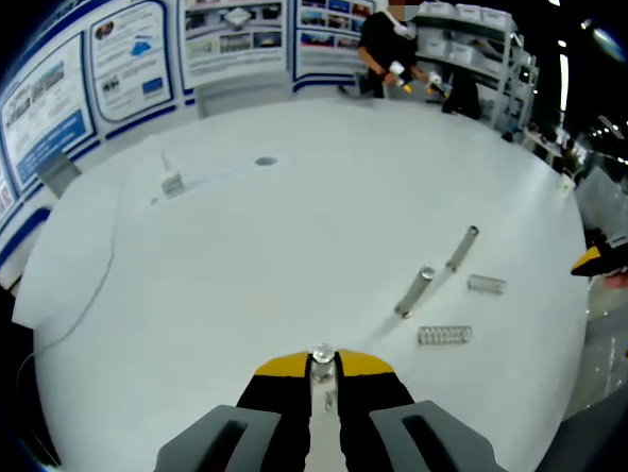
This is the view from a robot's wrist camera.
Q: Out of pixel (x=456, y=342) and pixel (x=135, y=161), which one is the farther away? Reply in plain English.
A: Pixel (x=135, y=161) is further away.
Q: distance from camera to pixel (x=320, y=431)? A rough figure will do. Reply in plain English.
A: Looks like 0.11m.
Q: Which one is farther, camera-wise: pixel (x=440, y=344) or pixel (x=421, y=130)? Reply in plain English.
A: The farther one is pixel (x=421, y=130).
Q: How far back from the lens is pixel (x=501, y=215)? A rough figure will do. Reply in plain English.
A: It's 0.30m away.
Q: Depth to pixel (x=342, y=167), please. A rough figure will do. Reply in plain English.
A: Approximately 0.37m.
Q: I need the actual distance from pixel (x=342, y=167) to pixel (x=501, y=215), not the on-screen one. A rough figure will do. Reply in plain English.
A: approx 0.30m
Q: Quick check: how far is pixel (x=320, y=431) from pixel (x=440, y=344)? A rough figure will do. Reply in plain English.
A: Somewhere around 0.12m.
